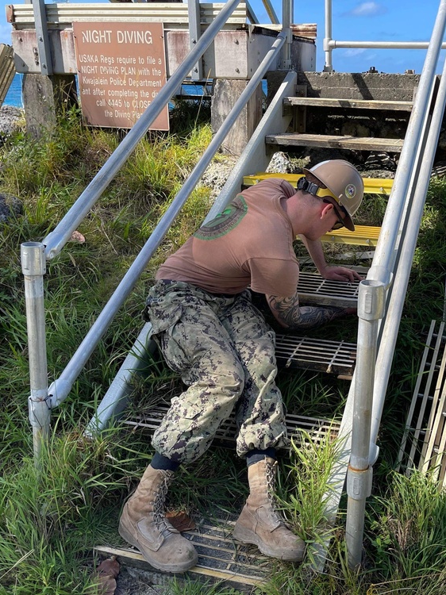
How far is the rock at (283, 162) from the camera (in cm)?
468.8
